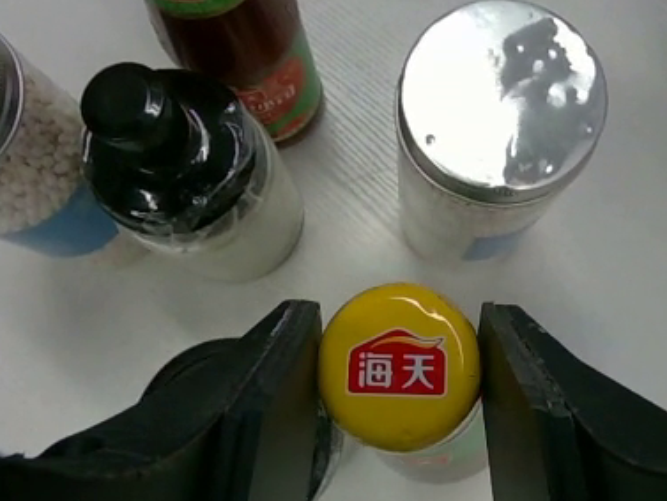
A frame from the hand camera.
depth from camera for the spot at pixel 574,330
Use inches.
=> 12.4 inches
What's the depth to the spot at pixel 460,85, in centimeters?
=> 18.6 centimeters
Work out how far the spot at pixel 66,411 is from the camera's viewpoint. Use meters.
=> 0.330 meters
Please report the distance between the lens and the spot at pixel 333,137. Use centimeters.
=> 34.1 centimeters
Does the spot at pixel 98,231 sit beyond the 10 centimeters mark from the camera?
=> yes
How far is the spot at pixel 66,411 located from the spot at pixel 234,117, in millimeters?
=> 177 millimeters
